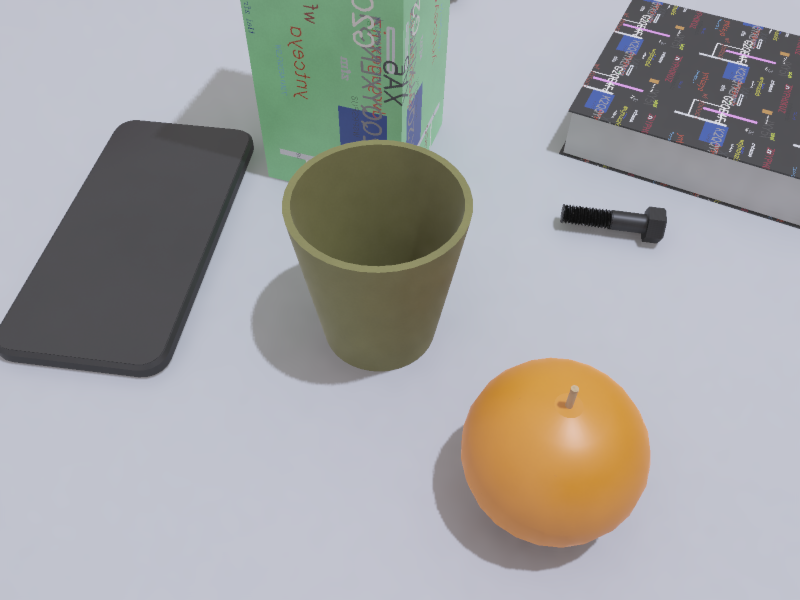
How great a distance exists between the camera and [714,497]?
0.290m

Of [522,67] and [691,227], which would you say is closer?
[691,227]

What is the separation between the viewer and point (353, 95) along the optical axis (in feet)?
1.123

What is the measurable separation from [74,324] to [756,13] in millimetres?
470

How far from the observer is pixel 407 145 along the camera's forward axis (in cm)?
30.2

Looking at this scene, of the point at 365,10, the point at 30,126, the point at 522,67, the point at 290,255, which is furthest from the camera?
the point at 522,67

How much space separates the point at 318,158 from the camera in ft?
0.971

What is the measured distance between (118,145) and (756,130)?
0.332 metres

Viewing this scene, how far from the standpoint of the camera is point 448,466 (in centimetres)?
29.7

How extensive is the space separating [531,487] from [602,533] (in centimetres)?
3.3

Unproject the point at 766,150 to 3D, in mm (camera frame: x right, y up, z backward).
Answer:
(181, 74, -375)

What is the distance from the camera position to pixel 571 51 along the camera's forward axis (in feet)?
1.574

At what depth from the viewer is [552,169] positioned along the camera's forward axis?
1.340 ft

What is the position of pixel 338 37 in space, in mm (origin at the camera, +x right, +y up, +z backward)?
(-26, 112, -322)

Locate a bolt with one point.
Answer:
(620, 220)

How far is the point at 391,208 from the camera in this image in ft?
1.057

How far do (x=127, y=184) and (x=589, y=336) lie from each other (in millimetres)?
240

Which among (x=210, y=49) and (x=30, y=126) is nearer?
(x=30, y=126)
